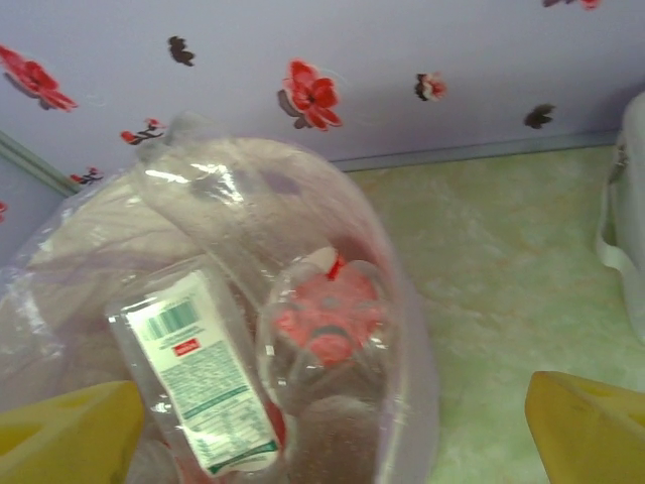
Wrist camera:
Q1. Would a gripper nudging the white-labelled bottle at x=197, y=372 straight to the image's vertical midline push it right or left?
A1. right

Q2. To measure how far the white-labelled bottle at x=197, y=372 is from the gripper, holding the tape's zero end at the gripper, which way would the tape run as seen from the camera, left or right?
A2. left

